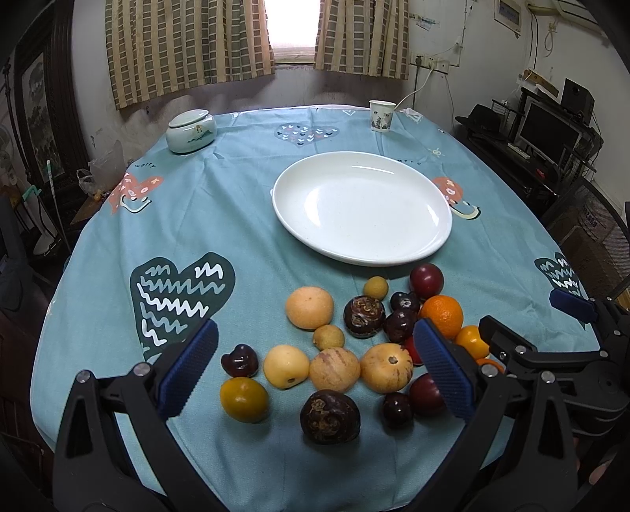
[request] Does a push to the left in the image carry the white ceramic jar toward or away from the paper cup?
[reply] away from
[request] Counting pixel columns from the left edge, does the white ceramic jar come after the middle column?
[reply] no
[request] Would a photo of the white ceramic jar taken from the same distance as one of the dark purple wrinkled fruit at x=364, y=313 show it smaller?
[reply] no
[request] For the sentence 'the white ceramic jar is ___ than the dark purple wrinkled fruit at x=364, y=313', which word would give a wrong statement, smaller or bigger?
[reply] smaller
